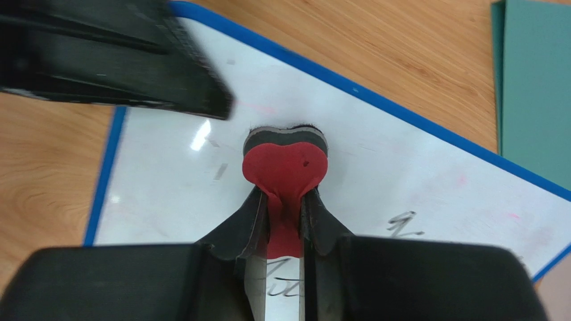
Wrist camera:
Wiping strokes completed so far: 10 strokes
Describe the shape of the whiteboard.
The whiteboard is a flat rectangle.
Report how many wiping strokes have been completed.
10 wiping strokes have been completed so far.
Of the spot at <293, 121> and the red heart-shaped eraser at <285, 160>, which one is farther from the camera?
The spot at <293, 121>.
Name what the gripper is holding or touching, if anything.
A red and black eraser
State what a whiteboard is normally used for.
It is used for writing or drawing on with erasable markers.
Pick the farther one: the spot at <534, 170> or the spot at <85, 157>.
The spot at <534, 170>.
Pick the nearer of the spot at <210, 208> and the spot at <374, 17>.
The spot at <210, 208>.
